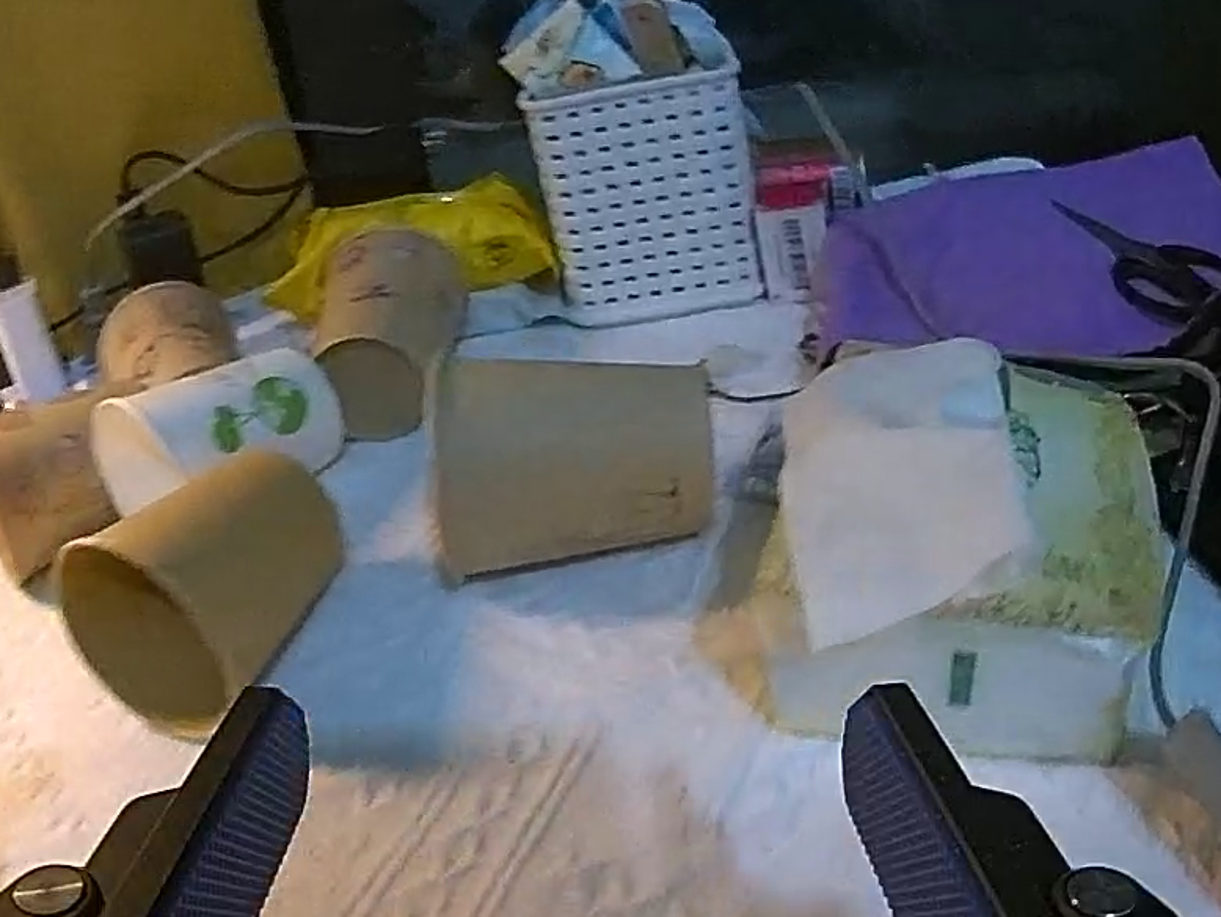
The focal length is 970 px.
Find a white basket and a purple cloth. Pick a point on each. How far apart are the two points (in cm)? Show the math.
White basket: at (639, 186), depth ≈ 43.4 cm
Purple cloth: at (1031, 264), depth ≈ 37.0 cm
Gap in the image plane ≈ 16.8 cm
Depth gap = 43.4 - 37.0 = 6.4 cm
Straight-line distance = √(gap in the image plane² + depth gap²) = √(16.8² + 6.4²) = 18.0 cm
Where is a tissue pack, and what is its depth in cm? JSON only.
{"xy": [953, 578], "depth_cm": 19.0}
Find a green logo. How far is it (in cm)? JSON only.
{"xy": [223, 421], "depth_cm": 33.8}
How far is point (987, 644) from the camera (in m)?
0.20
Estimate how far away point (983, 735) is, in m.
0.21
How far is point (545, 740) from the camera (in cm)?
25.2
